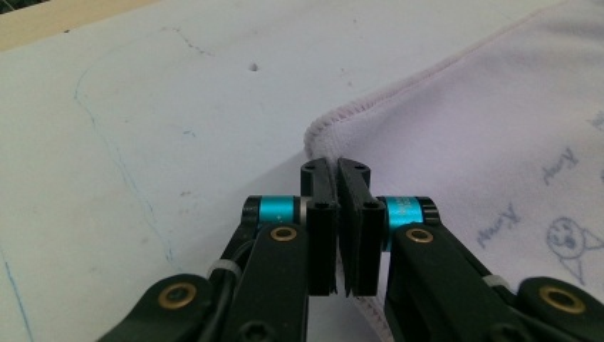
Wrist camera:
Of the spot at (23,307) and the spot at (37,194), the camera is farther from the spot at (37,194).
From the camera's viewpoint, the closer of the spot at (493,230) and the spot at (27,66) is the spot at (493,230).
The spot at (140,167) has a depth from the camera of 14.9 cm.
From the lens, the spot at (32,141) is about 15.4 cm away.
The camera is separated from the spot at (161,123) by 16.4 cm.
